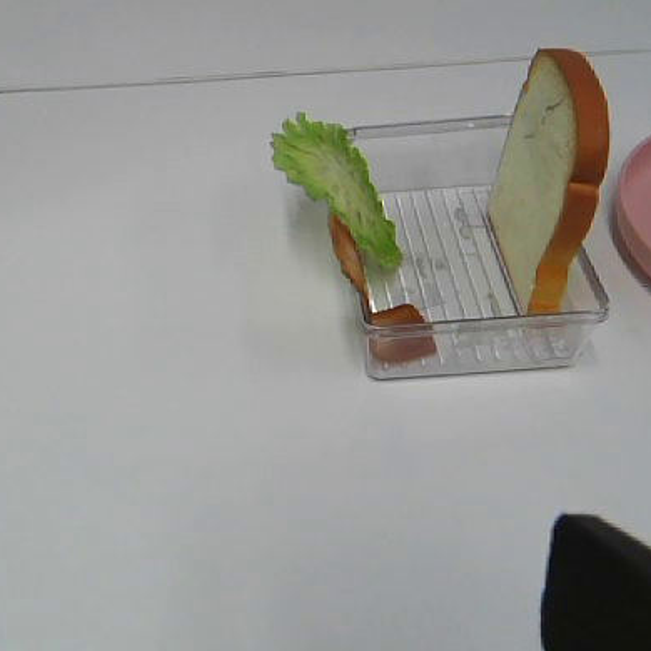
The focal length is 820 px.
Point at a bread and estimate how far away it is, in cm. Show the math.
Pixel: (553, 164)
Endpoints: (518, 300), (581, 56)
Apparent span = sqrt((581 - 518)^2 + (300 - 56)^2) = 252 px
Physical span: about 14.1 cm
Depth = focal length * physical span / apparent span = 820 * 14.1 / 252 = 45.9 cm
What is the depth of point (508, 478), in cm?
43.4
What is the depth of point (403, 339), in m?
0.459
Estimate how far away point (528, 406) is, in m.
0.464
